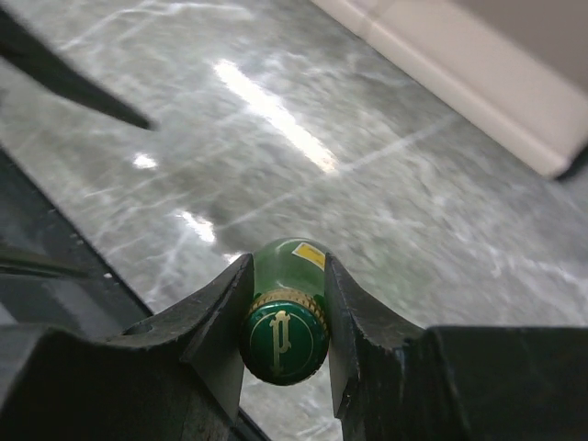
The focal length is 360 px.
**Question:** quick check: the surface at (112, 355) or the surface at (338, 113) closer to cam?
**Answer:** the surface at (112, 355)

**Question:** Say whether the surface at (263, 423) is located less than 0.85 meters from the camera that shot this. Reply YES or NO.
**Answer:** YES

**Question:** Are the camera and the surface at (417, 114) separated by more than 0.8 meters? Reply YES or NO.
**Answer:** NO

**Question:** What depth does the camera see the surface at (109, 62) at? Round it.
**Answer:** about 0.42 meters

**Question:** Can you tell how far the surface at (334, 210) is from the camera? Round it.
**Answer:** about 0.37 meters

